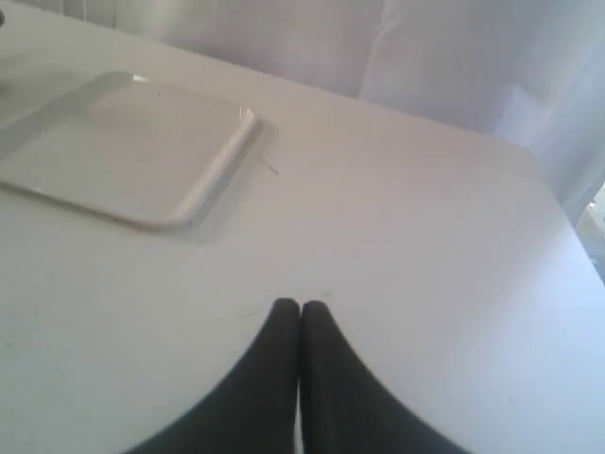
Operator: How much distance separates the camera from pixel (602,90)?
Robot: 59.6 cm
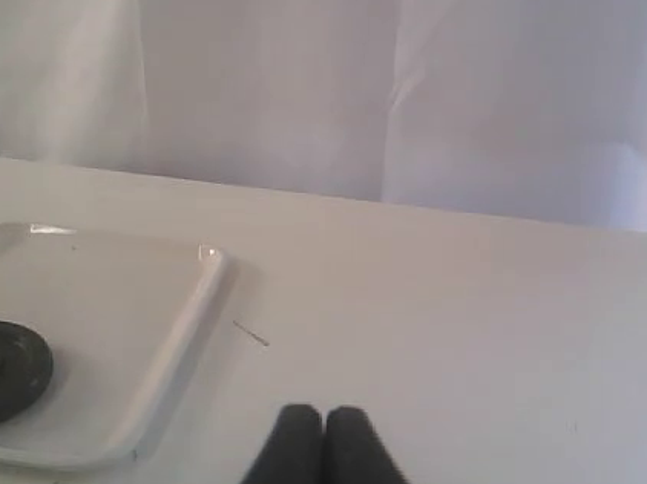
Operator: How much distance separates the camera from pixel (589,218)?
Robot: 68.2 cm
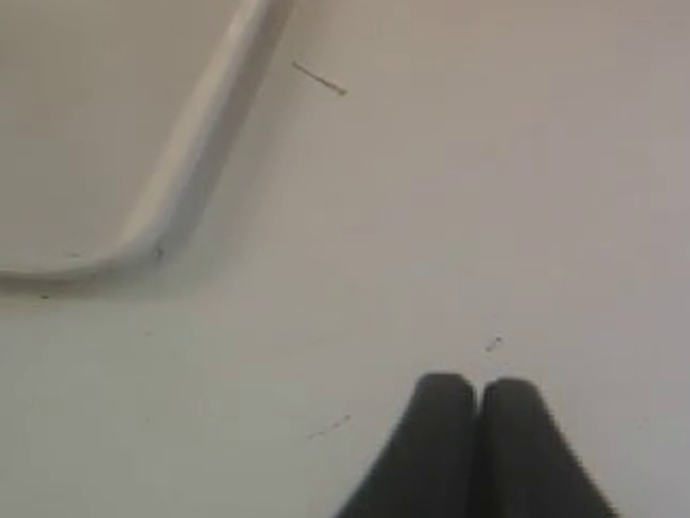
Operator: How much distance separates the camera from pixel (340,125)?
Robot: 43.0 cm
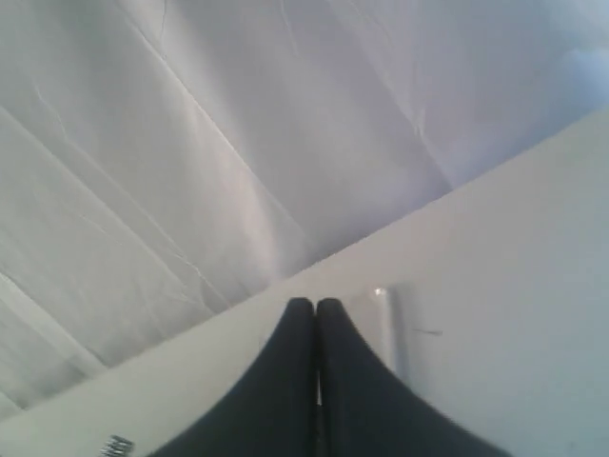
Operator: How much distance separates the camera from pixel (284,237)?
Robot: 74.1 cm
